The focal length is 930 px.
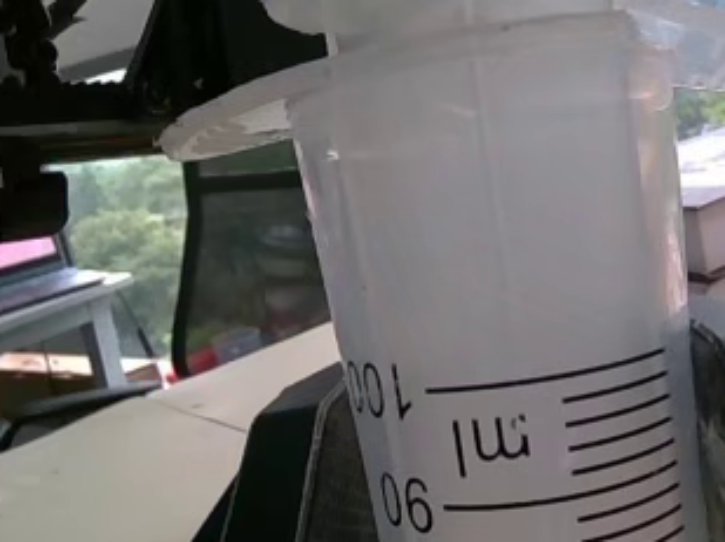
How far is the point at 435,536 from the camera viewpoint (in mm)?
81

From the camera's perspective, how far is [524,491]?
0.08 meters

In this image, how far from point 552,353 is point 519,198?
0.01 meters

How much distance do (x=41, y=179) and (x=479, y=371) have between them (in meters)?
0.09

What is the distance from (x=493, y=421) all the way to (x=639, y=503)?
0.62 inches

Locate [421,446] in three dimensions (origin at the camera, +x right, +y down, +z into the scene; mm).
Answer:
(5, 15, 80)

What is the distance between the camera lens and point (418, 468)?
8.1 centimetres

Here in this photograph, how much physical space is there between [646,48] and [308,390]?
45 millimetres

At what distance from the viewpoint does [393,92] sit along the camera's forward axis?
7.6 centimetres

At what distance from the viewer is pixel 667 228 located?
0.08 meters

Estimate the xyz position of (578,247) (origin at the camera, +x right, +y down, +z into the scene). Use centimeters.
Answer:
(1.8, -0.2, 7.6)

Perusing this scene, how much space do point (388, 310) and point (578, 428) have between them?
19 millimetres

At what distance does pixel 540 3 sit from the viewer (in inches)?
3.04

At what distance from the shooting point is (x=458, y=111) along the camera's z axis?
0.07 meters

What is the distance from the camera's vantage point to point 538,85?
0.244 feet

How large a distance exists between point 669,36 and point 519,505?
0.04 metres

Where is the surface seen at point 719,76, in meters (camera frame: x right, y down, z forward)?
(0.035, -0.019, 0.089)

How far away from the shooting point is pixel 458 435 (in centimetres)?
7.8
